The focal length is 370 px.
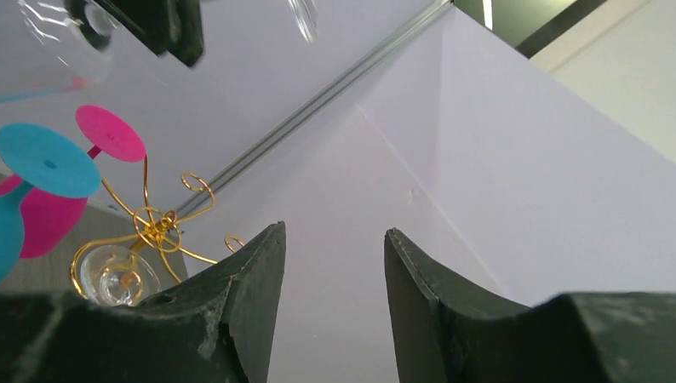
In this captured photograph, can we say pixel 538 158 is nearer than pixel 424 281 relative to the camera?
No

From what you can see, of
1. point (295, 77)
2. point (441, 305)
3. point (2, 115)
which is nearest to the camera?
point (441, 305)

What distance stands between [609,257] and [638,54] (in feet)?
1.519

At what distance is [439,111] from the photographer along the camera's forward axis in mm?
833

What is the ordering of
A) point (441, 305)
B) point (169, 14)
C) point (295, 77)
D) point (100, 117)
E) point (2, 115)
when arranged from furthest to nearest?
point (295, 77)
point (2, 115)
point (100, 117)
point (169, 14)
point (441, 305)

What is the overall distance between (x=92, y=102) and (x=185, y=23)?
2.173 feet

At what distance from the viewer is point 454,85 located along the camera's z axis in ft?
2.769

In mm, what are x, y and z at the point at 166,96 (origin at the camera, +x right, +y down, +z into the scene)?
(-361, -200, 775)

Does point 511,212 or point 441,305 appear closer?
point 441,305

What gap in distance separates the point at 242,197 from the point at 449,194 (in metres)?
0.528

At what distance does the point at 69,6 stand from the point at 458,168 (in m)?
0.698

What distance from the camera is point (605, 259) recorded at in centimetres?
59.9

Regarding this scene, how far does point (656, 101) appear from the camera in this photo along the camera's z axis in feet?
2.334

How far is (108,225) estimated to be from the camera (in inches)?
31.33

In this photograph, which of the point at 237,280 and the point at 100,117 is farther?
the point at 100,117

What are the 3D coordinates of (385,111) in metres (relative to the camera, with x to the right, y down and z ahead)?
(0.115, -0.193, 0.893)

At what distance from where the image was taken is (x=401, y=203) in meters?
0.783

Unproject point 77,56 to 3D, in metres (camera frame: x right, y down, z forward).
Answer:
(-0.137, -0.071, 0.192)

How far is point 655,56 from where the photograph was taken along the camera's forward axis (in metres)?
0.744

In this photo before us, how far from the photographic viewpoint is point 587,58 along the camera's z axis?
0.800 metres

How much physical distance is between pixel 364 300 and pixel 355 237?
0.136 meters

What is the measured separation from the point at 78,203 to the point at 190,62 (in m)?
0.309

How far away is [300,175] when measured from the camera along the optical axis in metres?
0.920
